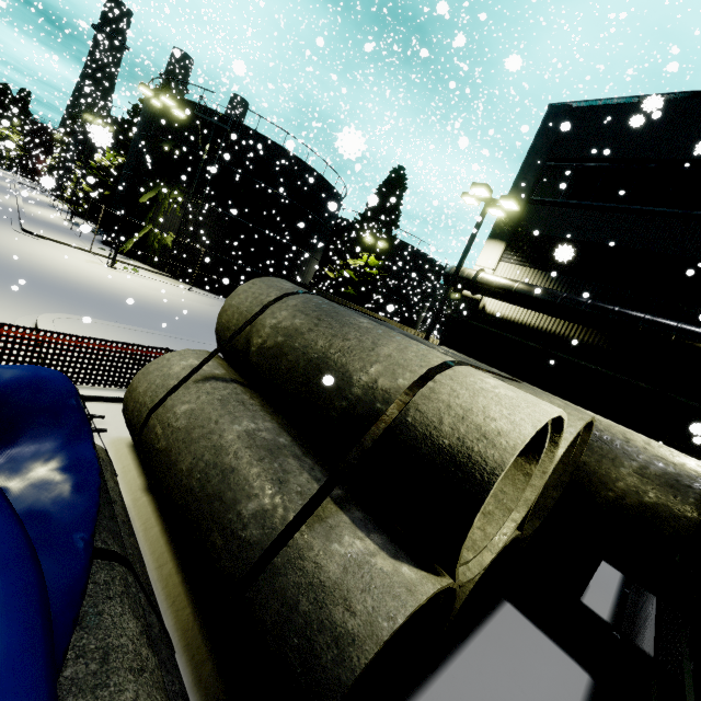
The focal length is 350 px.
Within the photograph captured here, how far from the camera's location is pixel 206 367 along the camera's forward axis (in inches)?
232

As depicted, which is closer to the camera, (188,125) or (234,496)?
(234,496)

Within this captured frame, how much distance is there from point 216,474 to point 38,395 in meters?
1.88

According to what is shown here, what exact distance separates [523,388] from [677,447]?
9798 millimetres

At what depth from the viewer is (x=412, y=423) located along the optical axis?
3525 millimetres

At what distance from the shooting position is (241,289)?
21.3ft

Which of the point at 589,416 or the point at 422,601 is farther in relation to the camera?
the point at 589,416

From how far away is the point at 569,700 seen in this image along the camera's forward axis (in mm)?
4895

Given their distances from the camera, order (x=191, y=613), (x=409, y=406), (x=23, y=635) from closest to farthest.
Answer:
1. (x=23, y=635)
2. (x=409, y=406)
3. (x=191, y=613)

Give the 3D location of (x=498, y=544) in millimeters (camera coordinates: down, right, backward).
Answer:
(2353, 1796, -4242)

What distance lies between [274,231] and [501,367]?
20.8 m

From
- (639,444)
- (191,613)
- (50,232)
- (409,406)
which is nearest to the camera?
(409,406)

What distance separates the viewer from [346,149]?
2.07 metres

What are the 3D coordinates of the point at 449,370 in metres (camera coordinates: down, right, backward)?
(0.23, 1.11, -3.94)

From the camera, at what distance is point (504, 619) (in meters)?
5.90

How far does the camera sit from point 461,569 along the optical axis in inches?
146

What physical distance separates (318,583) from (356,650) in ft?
1.79

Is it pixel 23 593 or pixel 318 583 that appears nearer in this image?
pixel 23 593

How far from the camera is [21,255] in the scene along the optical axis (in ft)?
51.8

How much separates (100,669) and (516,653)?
6.02 meters

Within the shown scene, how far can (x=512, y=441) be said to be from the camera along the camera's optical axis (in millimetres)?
3051

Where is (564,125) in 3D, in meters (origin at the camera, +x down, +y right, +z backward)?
(-4.07, 3.88, -6.34)

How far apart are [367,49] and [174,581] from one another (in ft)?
32.3
